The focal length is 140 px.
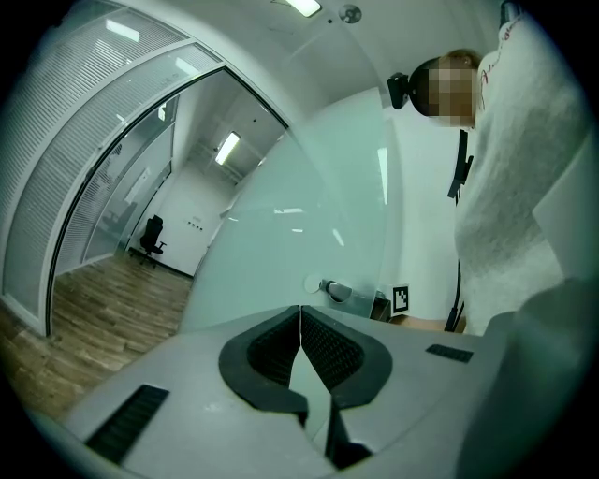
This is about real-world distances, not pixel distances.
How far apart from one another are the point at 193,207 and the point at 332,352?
469.0cm

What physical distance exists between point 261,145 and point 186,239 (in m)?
3.295

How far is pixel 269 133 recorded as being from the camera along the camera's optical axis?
2850mm

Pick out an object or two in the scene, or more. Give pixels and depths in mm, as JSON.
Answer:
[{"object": "handle", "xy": [336, 292], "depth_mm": 246}]

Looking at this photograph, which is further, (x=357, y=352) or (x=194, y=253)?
(x=194, y=253)

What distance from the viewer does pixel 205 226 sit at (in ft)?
12.310

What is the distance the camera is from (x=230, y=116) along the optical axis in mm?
2404

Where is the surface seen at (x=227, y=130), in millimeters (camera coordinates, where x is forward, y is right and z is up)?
(2731, -1752, 2604)

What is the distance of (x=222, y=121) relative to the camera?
2481 mm

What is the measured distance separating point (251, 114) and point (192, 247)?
378.3cm

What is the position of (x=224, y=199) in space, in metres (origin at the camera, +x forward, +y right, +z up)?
(4.051, -2.380, 1.187)

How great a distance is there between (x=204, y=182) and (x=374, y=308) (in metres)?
4.842

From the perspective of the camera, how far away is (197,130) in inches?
92.38

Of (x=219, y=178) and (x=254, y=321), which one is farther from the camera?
(x=219, y=178)

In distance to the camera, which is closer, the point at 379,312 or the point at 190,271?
the point at 379,312

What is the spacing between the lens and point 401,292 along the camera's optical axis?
0.241m

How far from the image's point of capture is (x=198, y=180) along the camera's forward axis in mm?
3482

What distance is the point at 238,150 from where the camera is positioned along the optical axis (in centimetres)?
331.0
